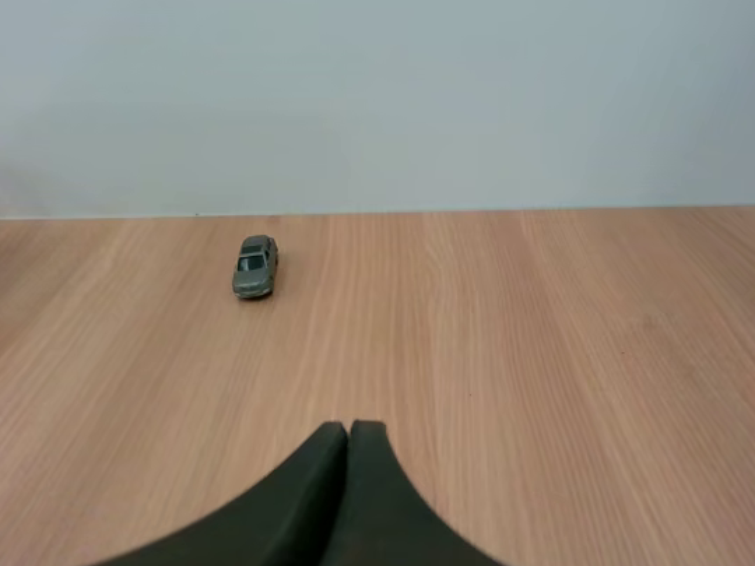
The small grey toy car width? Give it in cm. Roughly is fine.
3
